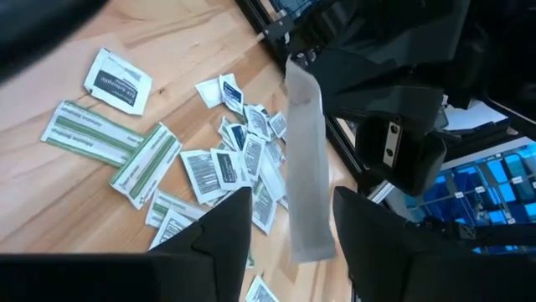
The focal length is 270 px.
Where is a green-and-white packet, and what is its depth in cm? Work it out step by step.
Location: (136, 179)
Edges: (134, 152), (162, 177)
Size in the image = sqrt((162 - 134)**2 + (177 - 152)**2) = 38 px
Actual size ~ 3.3 cm
Depth = focal length * actual size / size in the image = 270 * 3.3 / 38 = 23.4 cm
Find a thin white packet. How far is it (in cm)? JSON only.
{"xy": [307, 169], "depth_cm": 11.1}
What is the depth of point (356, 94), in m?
0.134
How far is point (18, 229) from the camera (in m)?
0.163
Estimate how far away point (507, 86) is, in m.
0.138
